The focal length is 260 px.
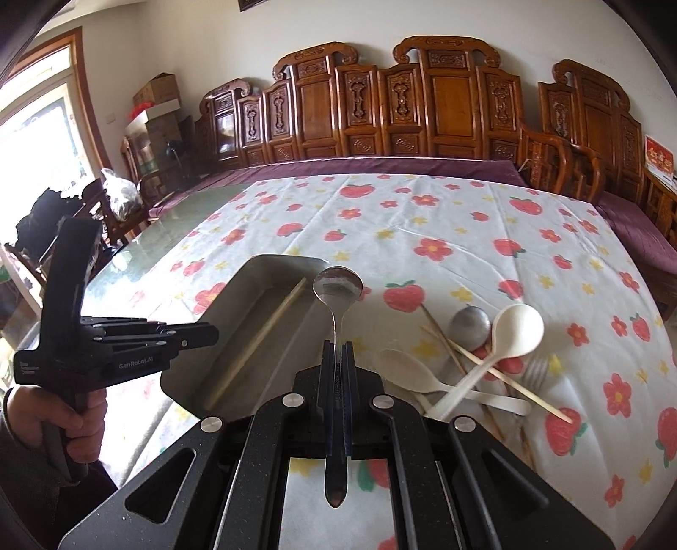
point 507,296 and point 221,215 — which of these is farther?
point 221,215

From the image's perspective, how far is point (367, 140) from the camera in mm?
1160

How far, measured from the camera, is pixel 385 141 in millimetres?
1125

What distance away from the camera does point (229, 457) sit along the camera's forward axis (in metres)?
0.063

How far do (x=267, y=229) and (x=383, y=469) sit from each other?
0.454 m

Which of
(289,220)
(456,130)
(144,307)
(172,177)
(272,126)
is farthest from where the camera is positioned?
(172,177)

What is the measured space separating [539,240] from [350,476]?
43.5cm

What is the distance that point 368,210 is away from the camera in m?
0.483

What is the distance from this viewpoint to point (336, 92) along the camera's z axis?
3.538 feet

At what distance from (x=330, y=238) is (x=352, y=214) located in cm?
8.7

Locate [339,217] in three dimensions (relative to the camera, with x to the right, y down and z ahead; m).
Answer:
(0.005, -0.128, 0.480)

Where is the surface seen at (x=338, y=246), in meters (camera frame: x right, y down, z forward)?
(0.002, -0.061, 0.408)

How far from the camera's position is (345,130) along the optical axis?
46.25 inches

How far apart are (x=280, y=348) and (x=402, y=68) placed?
52.09 inches

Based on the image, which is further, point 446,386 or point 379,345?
point 379,345

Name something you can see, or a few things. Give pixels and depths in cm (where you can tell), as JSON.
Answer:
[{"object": "metal spoon", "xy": [337, 286], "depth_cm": 14.8}, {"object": "bare glass tabletop", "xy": [140, 254]}]

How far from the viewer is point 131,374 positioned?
0.111 meters

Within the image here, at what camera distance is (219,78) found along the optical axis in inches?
48.57
